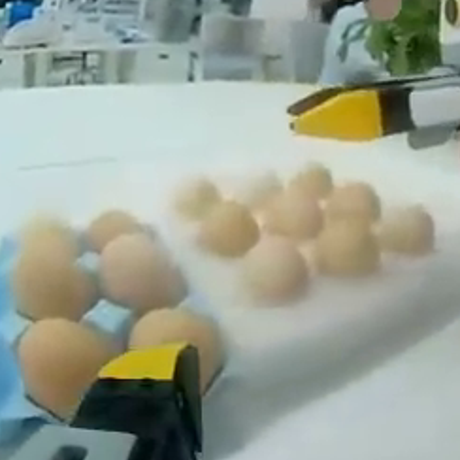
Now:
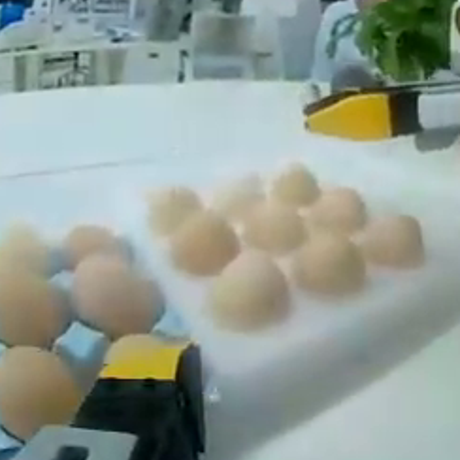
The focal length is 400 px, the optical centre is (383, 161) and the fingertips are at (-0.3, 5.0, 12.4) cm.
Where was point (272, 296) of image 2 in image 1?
[292, 279]
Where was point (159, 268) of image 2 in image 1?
[183, 252]
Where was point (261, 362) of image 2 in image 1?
[280, 341]
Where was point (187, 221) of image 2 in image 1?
[209, 209]
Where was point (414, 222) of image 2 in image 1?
[426, 215]
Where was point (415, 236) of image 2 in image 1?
[427, 228]
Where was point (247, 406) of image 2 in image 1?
[266, 382]
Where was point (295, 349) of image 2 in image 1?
[312, 329]
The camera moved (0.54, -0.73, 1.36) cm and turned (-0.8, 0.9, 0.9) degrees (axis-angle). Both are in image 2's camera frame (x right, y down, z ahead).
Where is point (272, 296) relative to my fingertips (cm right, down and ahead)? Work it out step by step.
Same point in image 1: (292, 279)
Lens distortion: too large to triangulate
Depth by eye ~ 17.6 cm
Right of the camera ~ -5.2 cm
Down from the camera ~ 6.4 cm
Offset = (right, down, depth) - fingertips = (-5.2, 6.4, 17.6) - (-0.3, 5.0, 12.4) = (-4.9, 1.4, 5.2) cm
Between the fingers? no
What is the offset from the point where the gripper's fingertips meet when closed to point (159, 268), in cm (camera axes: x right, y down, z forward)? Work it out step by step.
Same point in image 1: (183, 252)
Lens distortion: too large to triangulate
Depth by eye ~ 19.1 cm
Right of the camera ~ -12.4 cm
Down from the camera ~ 5.9 cm
Offset = (right, down, depth) - fingertips = (-12.4, 5.9, 19.1) - (-0.3, 5.0, 12.4) = (-12.1, 0.9, 6.7) cm
Between the fingers? no
